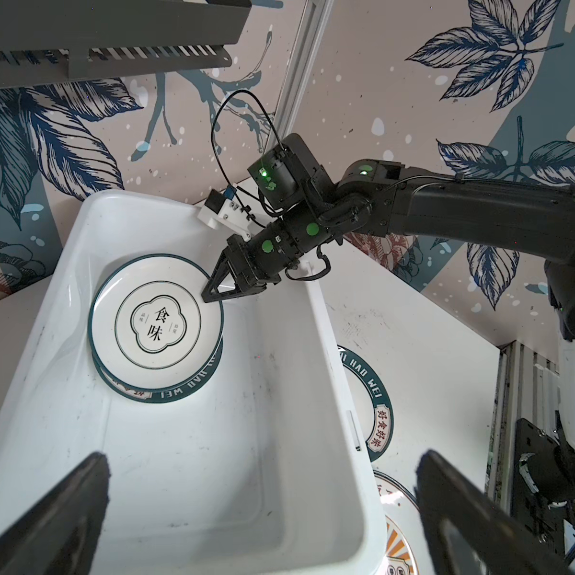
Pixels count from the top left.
fingertips to the white plastic bin seen at x=242, y=486 = 14.0 in
the white plate seen at x=153, y=324 side relative to gripper (left/right) = left
the white plate seen at x=153, y=324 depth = 18.8 in
